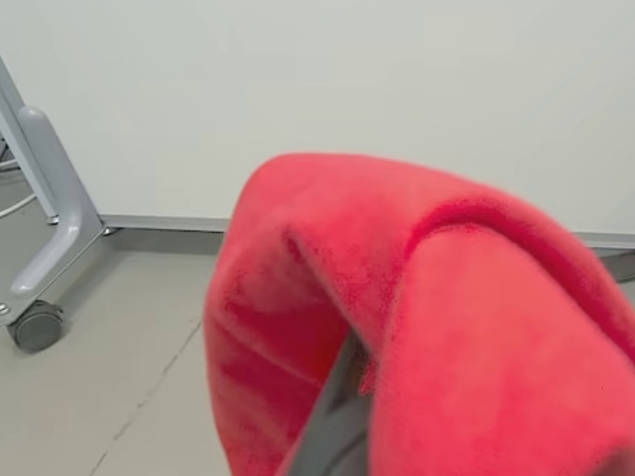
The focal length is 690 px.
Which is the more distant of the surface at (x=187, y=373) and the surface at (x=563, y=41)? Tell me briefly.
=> The surface at (x=187, y=373), it's more distant.
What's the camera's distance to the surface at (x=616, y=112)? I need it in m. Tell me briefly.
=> The surface at (x=616, y=112) sits about 0.628 m away.
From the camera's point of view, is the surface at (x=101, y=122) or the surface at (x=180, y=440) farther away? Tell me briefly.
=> I'd go with the surface at (x=101, y=122).
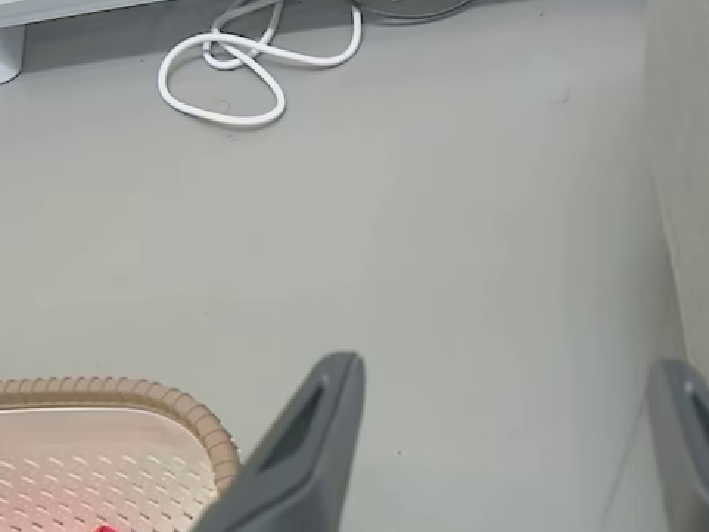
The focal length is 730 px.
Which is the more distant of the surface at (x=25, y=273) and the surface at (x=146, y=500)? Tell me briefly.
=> The surface at (x=25, y=273), it's more distant.
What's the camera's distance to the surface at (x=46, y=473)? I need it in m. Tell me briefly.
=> The surface at (x=46, y=473) sits about 0.375 m away.
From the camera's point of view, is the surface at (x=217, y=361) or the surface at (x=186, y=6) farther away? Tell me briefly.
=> I'd go with the surface at (x=186, y=6).
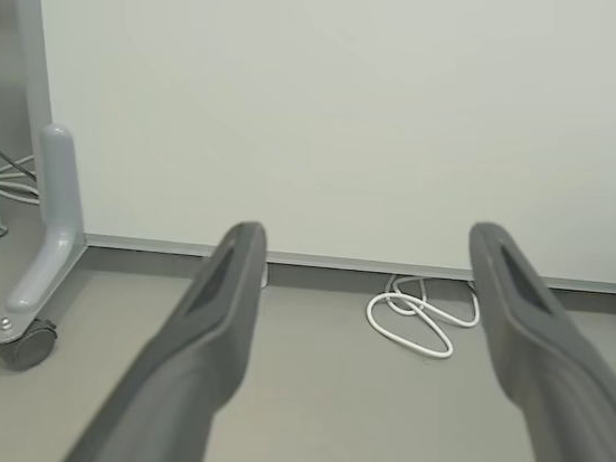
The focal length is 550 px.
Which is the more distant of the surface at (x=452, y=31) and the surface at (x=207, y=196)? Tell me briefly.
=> The surface at (x=207, y=196), it's more distant.
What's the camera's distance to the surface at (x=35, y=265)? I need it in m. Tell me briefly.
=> The surface at (x=35, y=265) sits about 0.762 m away.
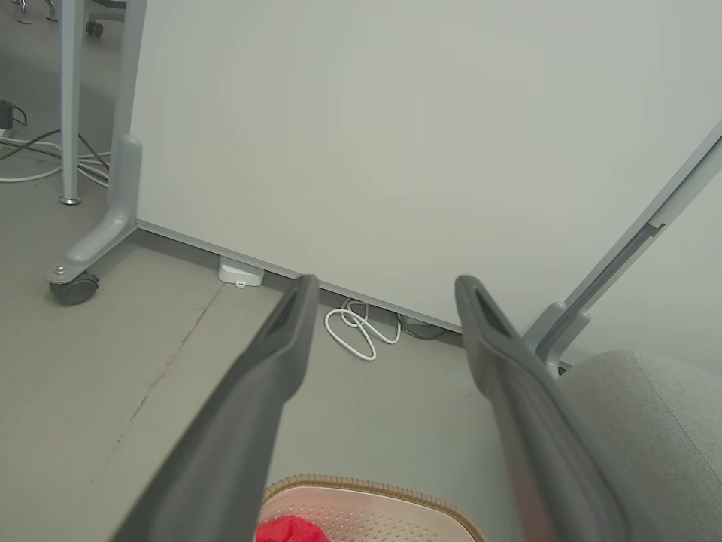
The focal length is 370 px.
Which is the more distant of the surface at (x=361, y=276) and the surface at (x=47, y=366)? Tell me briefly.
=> The surface at (x=361, y=276), it's more distant.
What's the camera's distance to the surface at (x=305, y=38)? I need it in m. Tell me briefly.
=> The surface at (x=305, y=38) sits about 0.562 m away.
